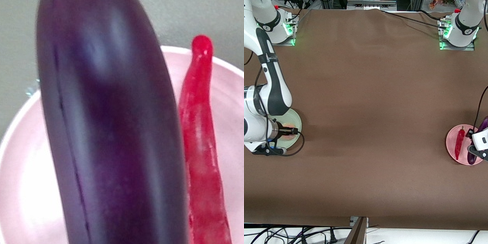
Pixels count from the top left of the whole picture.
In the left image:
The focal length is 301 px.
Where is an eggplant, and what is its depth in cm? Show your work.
Pixel: (115, 163)
Endpoints: (53, 162), (181, 143)
Apparent size = √((181 - 53)² + (162 - 143)²) = 129 px
Actual size ≈ 3.4 cm
Distance from the camera = focal length × actual size / apparent size = 301 × 3.4 / 129 = 7.9 cm
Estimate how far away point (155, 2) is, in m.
0.182
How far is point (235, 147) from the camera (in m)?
0.202
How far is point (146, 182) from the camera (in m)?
0.076
